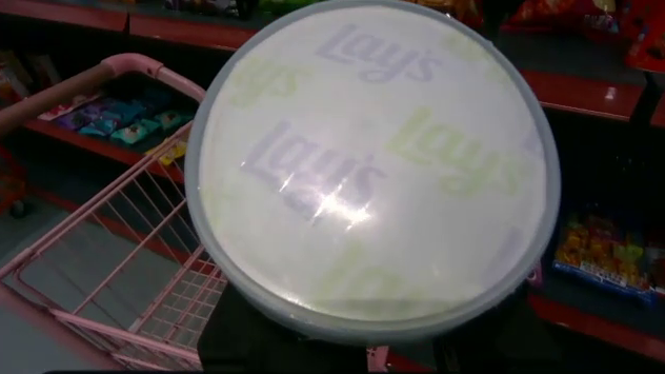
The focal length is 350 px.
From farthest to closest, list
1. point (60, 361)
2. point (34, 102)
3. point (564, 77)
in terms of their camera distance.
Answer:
point (60, 361) > point (34, 102) > point (564, 77)

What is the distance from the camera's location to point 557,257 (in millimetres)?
672

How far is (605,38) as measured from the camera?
1.683ft

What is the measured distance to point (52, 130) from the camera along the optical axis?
128.3 cm

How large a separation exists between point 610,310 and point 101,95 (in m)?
1.774

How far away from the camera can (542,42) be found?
51.1 centimetres

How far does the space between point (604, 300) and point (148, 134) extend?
1.358m

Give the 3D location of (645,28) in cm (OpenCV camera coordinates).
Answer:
(38.2, -19.2, 42.1)

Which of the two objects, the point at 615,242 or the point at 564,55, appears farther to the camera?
the point at 615,242

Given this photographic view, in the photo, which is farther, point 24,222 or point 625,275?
point 24,222

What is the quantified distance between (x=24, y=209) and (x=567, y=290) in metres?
2.198

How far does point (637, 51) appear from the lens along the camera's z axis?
0.434 meters

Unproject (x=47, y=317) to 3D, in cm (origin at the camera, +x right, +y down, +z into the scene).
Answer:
(-32.6, 14.9, 38.5)

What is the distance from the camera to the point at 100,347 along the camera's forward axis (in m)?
0.450

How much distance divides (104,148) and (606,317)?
4.779 feet

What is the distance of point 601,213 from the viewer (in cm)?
74.8

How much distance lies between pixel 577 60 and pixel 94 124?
1.482m

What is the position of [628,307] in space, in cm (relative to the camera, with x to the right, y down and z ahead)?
(54.1, 21.9, 62.1)

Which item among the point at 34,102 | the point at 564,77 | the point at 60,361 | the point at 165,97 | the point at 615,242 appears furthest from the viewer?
the point at 165,97

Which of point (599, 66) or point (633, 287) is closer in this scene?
point (599, 66)

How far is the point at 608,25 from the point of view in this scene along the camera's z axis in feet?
1.664

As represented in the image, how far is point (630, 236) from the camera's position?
70.3cm

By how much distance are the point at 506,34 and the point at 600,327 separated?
54.1 cm
